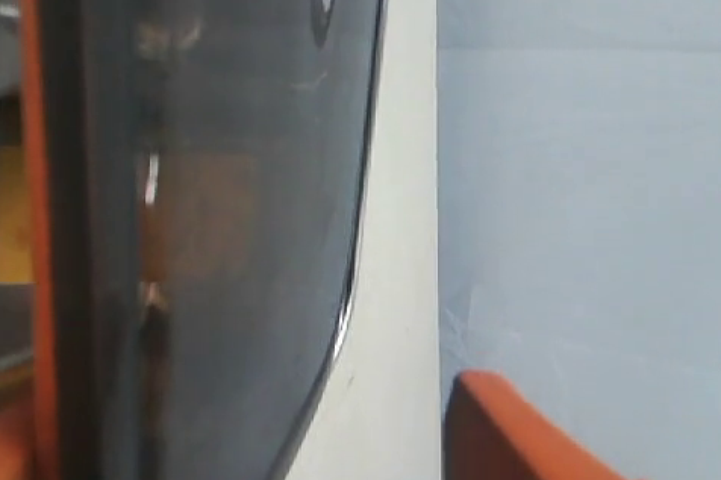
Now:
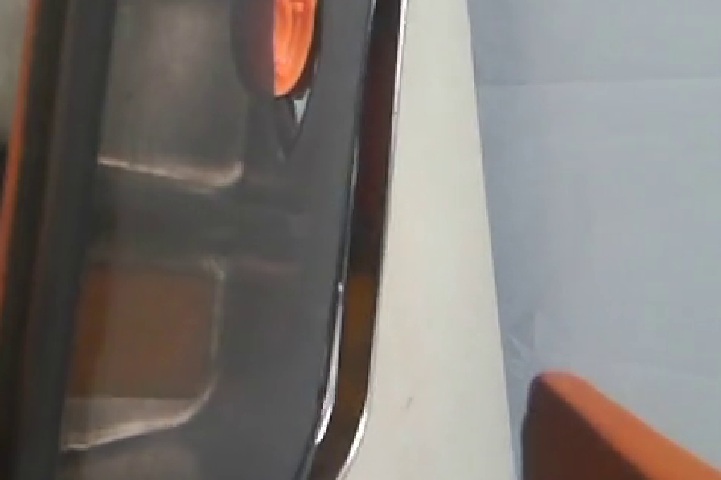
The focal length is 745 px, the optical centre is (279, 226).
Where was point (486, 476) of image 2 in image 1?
[415, 448]
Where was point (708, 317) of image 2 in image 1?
[644, 299]
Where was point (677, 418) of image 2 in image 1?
[603, 396]
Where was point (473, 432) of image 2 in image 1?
[406, 406]
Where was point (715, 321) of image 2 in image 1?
[651, 304]
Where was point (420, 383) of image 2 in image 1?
[362, 359]
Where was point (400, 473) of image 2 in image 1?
[337, 452]
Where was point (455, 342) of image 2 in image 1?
[397, 316]
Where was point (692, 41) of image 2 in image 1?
[662, 17]
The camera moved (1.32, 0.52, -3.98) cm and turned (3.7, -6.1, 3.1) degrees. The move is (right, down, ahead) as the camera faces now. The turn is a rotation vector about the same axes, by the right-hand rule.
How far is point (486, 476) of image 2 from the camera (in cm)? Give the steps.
Same point in image 1: (415, 448)
Lens distortion: small
With the camera's turn undone = (415, 448) rotated by (-3.7, 6.1, -3.1) degrees = (517, 498)
Parallax in x = 517 - 486 = 31 px
Pixels from centre = 517 - 279 = 238 px
Depth = (focal length * move right - pixels from centre * move ahead) / parallax = (745 * 1.32 - 238 * (-3.98)) / 31 = (983.4 - (-947.24)) / 31 = 1930.64 / 31 = 62.3 cm
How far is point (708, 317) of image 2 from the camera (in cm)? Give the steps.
Same point in image 1: (644, 299)
Lens distortion: small
With the camera's turn undone = (644, 299) rotated by (-3.7, 6.1, -3.1) degrees = (757, 330)
Parallax in x = 757 - 708 = 49 px
Pixels from centre = 757 - 279 = 478 px
Depth = (focal length * move right - pixels from centre * move ahead) / parallax = (745 * 1.32 - 478 * (-3.98)) / 49 = (983.4 - (-1902.44)) / 49 = 2885.84 / 49 = 58.9 cm
